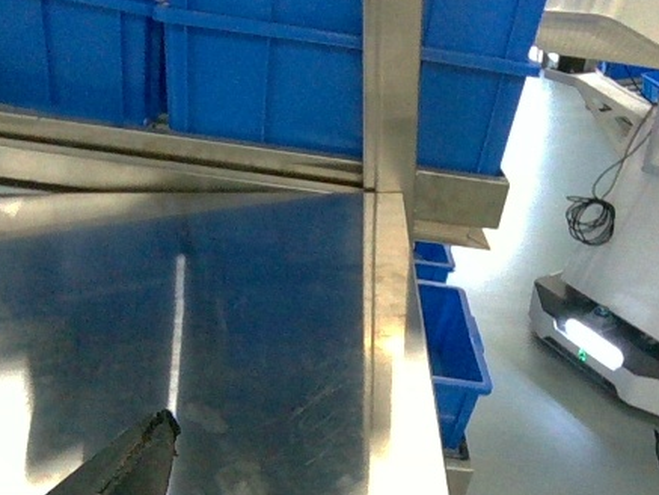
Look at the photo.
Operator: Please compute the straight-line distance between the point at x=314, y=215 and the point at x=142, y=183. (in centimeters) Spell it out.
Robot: twenty-three centimetres
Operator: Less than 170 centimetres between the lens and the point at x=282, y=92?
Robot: yes
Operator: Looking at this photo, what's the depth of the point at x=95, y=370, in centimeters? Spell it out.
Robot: forty-five centimetres
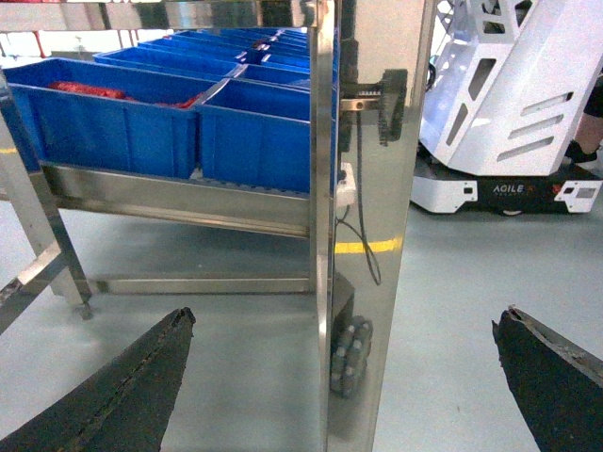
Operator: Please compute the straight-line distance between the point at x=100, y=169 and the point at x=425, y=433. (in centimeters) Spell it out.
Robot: eighty-five centimetres
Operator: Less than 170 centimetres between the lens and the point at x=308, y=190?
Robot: yes
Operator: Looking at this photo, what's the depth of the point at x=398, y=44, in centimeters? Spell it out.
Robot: sixteen centimetres
